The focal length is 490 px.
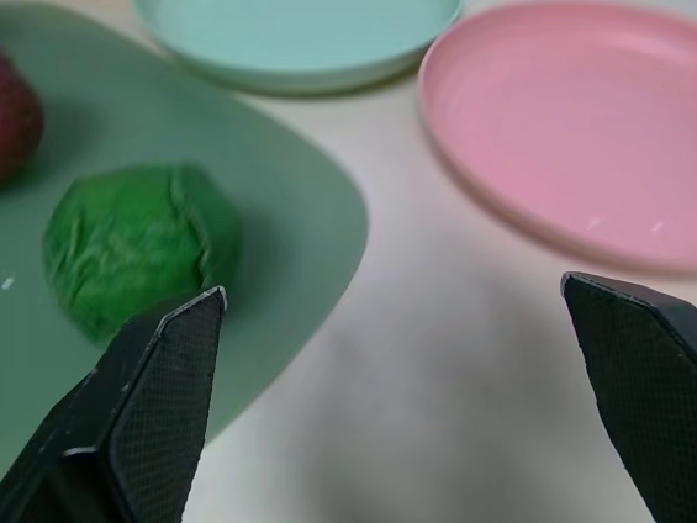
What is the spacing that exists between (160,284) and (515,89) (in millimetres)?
222

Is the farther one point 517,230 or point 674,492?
point 517,230

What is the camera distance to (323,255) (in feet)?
0.652

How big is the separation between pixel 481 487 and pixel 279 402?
0.226 ft

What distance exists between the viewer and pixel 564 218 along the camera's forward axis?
21.4 centimetres

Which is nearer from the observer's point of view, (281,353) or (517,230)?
(281,353)

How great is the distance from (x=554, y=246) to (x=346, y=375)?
10.8 cm

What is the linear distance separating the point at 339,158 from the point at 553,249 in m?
0.106

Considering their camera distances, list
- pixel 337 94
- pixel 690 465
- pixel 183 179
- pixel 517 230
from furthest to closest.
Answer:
pixel 337 94
pixel 517 230
pixel 183 179
pixel 690 465

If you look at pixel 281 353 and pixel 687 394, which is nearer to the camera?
pixel 687 394

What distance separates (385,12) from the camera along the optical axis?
0.318 m

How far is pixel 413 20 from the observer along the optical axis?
30.6cm

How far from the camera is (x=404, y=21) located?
30.7 centimetres

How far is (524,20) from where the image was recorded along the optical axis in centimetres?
29.6

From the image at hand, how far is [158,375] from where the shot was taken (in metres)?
0.068

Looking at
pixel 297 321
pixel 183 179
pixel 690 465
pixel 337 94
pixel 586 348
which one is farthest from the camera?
pixel 337 94

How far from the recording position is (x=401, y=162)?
0.237 m

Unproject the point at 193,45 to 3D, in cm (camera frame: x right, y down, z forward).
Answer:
(-9.3, -13.0, 29.3)

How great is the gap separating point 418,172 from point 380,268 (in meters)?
0.061

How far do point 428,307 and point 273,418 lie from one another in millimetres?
71

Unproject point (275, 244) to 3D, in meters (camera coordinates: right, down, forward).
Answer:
(-0.030, -0.007, 0.200)

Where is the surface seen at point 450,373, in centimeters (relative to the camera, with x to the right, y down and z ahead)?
(3.6, 3.9, 17.1)

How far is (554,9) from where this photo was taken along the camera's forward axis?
29.2cm
